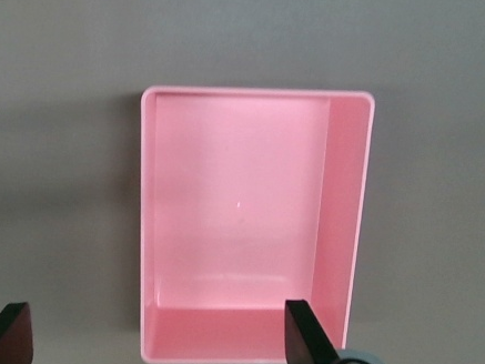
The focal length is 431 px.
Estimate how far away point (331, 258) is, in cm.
53.9
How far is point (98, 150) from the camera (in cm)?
54.4
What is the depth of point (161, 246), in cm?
57.7
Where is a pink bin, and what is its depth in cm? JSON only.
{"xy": [250, 221], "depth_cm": 57.2}
